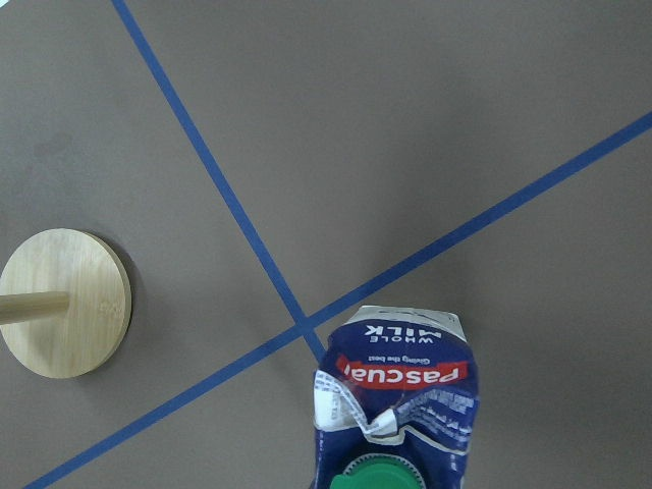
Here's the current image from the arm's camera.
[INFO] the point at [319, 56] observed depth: 14.8 in
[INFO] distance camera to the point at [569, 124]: 13.4 in
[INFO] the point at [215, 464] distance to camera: 15.1 in
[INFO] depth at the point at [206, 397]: 15.2 in
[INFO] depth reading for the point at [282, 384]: 14.8 in
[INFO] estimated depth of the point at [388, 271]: 14.3 in
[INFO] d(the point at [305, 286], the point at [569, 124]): 9.0 in
